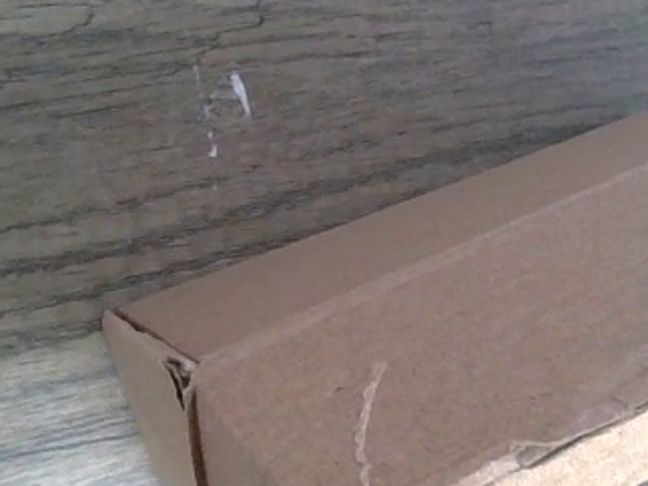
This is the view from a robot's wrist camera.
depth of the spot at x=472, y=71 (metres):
0.239
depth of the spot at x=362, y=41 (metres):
0.227
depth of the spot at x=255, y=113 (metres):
0.213
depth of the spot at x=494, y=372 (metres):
0.103
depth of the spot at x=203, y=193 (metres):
0.206
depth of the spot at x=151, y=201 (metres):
0.201
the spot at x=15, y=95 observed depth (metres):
0.191
